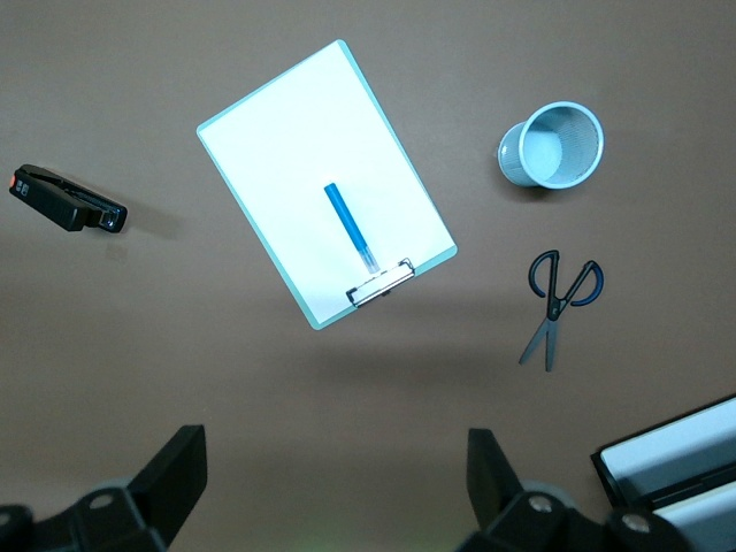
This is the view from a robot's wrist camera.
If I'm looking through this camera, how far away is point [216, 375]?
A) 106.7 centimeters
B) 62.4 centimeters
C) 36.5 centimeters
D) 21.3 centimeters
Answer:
B) 62.4 centimeters
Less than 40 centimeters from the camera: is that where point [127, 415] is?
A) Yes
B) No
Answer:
B) No
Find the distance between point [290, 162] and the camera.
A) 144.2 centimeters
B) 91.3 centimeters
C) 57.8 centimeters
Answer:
C) 57.8 centimeters
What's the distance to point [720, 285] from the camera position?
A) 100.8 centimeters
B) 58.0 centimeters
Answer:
B) 58.0 centimeters
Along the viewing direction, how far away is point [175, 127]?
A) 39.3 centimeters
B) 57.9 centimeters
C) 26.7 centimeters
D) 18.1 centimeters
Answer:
B) 57.9 centimeters
